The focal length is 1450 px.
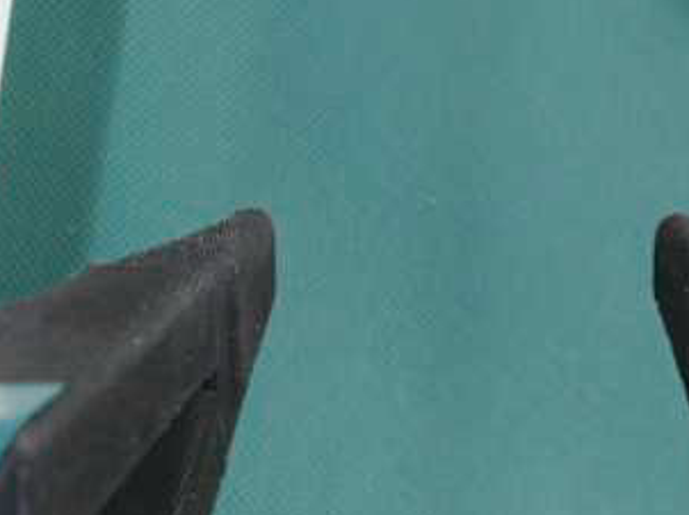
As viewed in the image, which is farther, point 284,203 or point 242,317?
point 284,203

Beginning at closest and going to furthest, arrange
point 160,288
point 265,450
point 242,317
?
1. point 160,288
2. point 242,317
3. point 265,450

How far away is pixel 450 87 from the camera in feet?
0.866

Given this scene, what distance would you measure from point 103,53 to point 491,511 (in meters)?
0.106

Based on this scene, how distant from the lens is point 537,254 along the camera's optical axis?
26.1 centimetres

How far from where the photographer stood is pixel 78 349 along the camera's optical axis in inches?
4.61

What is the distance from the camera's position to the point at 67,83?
258 mm

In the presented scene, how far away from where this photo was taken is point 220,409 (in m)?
0.149

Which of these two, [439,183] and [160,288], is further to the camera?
[439,183]

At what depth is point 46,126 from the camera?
0.841ft

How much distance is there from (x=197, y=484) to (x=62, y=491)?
1.49 inches

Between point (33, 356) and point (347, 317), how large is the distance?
0.144 meters

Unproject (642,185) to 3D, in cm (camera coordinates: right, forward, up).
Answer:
(5.5, 26.4, 1.3)

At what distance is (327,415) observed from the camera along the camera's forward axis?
0.253 metres

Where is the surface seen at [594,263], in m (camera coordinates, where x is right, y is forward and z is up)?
(0.045, 0.262, -0.001)

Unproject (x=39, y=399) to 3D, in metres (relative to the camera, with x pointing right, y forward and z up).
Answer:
(-0.021, 0.104, -0.010)

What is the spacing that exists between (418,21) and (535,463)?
8.3cm

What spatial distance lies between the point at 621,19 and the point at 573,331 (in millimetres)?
60

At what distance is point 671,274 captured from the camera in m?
0.158

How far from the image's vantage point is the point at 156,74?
260 millimetres

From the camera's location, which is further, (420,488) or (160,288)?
(420,488)

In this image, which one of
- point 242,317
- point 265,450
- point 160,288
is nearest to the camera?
point 160,288
